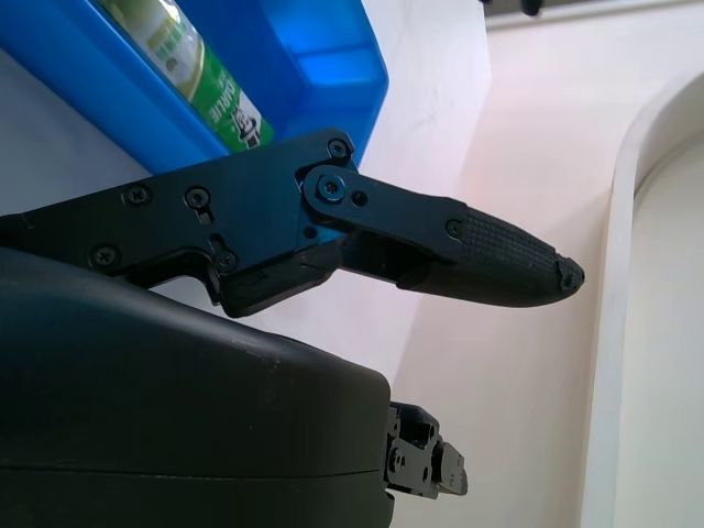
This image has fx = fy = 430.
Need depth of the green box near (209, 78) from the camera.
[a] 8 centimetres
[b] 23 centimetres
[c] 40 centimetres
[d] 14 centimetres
b
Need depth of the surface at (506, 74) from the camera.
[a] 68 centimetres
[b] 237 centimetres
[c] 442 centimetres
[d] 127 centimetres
d
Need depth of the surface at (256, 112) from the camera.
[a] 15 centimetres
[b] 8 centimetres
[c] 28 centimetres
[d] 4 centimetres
c
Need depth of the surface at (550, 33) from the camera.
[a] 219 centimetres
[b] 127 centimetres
b
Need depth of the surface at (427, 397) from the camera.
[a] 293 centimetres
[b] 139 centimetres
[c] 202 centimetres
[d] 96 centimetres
d
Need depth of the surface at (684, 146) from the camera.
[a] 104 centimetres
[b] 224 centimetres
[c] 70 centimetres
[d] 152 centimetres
a
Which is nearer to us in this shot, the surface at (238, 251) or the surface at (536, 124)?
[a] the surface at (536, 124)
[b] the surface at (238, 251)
b
